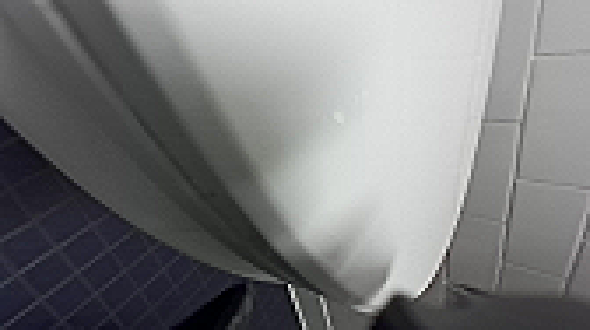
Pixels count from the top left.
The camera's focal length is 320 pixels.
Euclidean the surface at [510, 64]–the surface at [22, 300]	67.5 cm
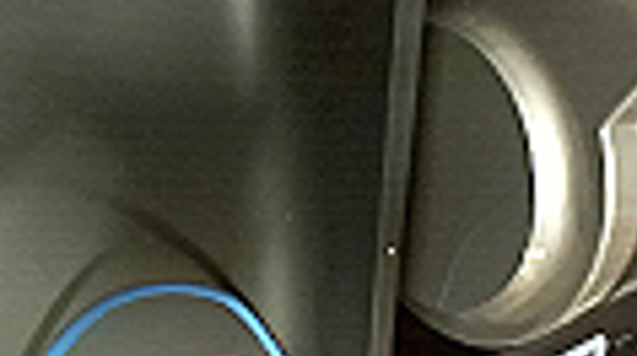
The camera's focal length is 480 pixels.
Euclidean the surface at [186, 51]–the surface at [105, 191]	5.3 cm
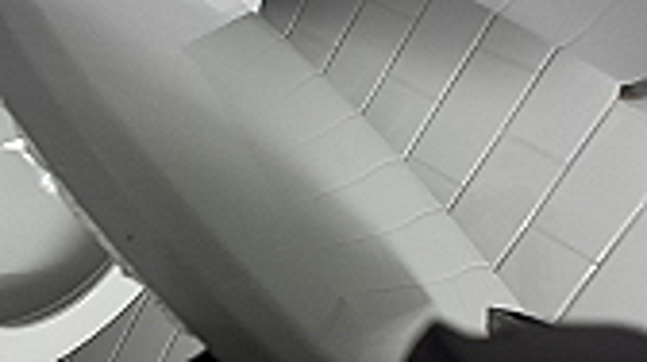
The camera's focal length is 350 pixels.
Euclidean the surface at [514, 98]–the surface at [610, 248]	19.1 cm
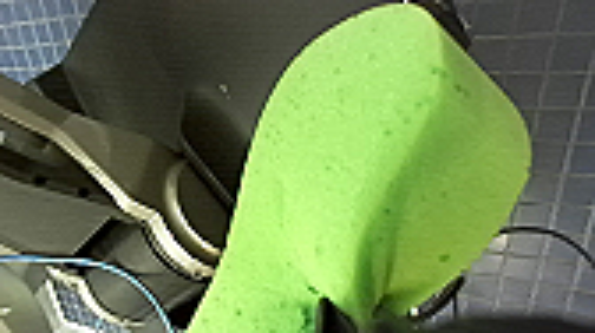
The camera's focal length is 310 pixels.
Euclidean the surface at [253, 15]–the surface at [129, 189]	18.3 cm
